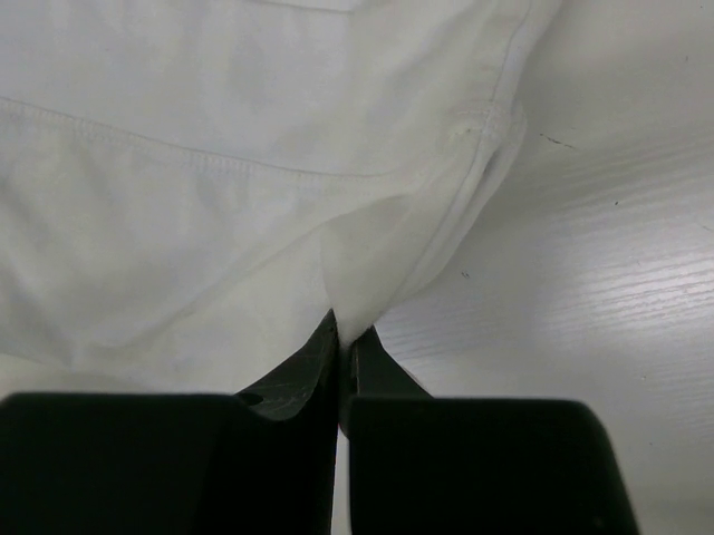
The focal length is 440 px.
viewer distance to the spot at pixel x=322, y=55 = 0.19 m
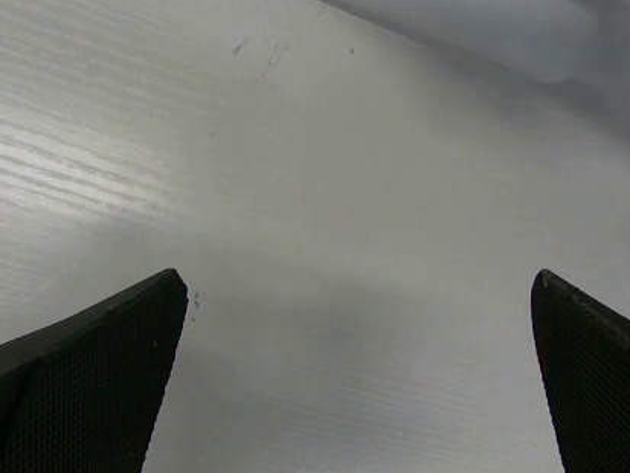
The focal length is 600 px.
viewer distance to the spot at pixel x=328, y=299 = 0.26 m
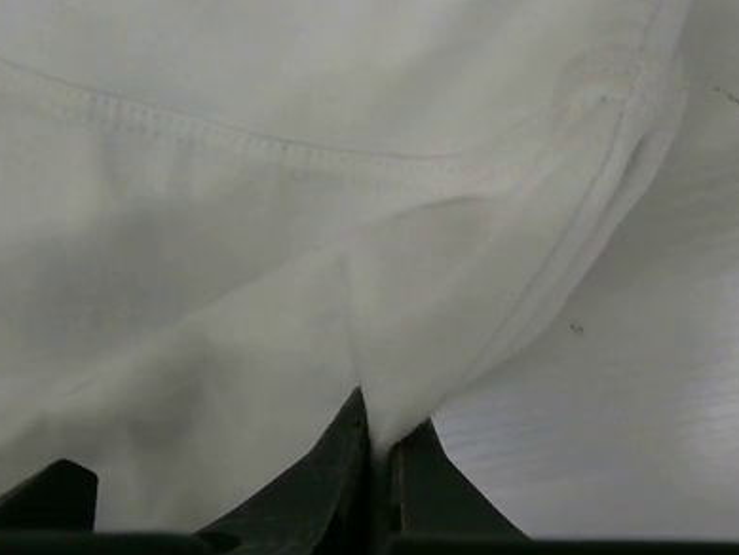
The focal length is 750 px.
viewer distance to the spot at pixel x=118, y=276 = 0.22 m
